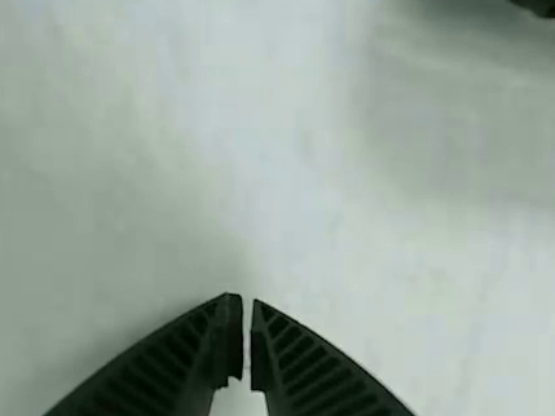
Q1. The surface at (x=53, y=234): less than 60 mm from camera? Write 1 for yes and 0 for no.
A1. 0

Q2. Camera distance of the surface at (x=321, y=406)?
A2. Roughly 93 mm.

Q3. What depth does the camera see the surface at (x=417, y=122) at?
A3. Roughly 129 mm.

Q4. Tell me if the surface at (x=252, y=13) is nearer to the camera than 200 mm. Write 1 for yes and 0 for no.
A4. 1

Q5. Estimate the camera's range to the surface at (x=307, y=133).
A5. Roughly 126 mm.

